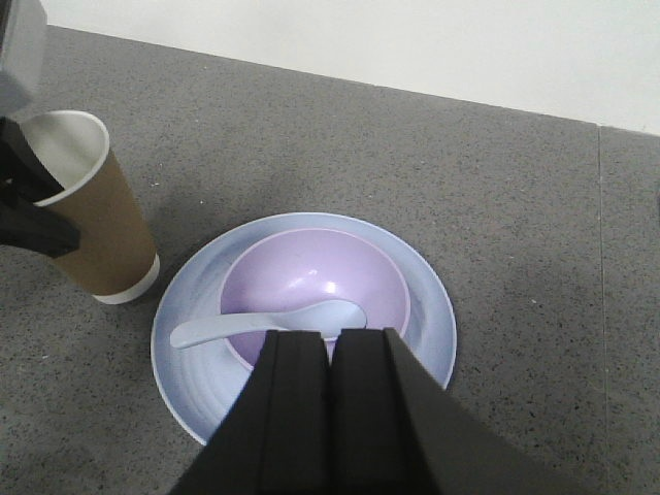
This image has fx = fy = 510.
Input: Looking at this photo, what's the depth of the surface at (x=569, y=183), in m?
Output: ~0.530 metres
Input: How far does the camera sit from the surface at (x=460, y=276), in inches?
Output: ~17.4 inches
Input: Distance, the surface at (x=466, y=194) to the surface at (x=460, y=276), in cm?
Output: ~11.0 centimetres
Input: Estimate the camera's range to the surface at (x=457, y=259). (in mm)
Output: ~456 millimetres
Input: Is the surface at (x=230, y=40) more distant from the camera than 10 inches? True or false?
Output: true
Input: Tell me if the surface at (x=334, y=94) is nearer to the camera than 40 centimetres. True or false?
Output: false
